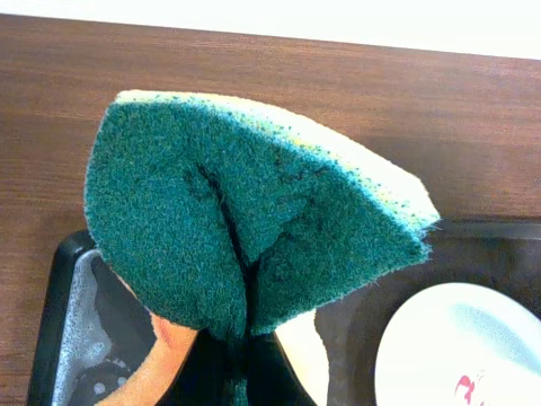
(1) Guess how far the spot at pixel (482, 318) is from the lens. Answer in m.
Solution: It's 0.358 metres away.
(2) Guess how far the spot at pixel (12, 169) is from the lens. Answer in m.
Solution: It's 0.341 metres away.
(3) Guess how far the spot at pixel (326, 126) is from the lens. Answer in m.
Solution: It's 0.425 metres away.
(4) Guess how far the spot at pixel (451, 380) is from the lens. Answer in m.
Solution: It's 0.329 metres away.
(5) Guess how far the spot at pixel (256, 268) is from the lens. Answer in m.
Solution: It's 0.078 metres away.
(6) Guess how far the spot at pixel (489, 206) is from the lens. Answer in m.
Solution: It's 0.424 metres away.
